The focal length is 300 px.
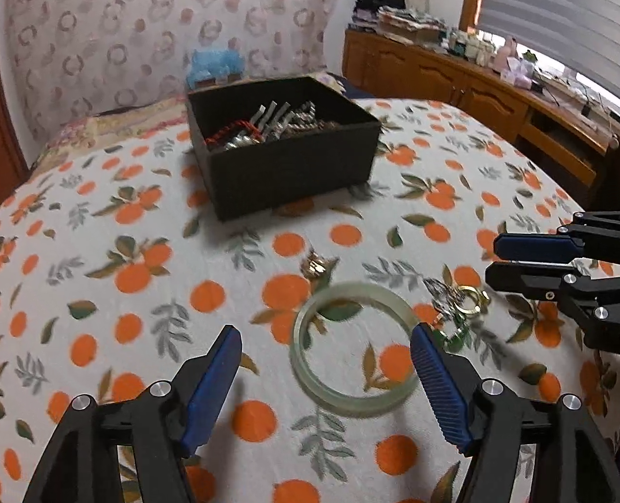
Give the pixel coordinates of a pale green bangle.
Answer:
[353, 347]

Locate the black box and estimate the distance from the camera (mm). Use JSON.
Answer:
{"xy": [284, 151], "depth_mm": 182}

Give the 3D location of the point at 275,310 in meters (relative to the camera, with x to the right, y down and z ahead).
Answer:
(-0.019, 0.032, 0.161)

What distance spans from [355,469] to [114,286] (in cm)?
17.3

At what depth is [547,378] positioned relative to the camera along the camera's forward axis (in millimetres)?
132

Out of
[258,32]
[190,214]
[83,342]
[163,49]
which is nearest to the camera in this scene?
[83,342]

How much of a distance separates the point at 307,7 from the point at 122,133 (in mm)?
1531

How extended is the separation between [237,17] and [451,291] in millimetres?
2124

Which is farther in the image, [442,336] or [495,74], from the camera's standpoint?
[495,74]

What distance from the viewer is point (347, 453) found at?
4.40 inches

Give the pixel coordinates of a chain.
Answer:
(443, 297)

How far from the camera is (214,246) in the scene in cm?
18.8

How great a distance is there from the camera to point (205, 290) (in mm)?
166

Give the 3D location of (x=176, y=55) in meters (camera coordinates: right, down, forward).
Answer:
(-0.896, -1.278, 1.492)

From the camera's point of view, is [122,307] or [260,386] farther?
[122,307]

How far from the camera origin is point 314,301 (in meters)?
0.17

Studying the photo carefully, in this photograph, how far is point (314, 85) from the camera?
263 millimetres

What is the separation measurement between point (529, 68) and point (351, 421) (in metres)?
1.77

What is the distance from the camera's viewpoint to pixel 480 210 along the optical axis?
0.764ft

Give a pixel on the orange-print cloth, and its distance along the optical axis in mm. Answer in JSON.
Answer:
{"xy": [100, 234], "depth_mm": 190}

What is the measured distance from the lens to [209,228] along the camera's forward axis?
198 mm
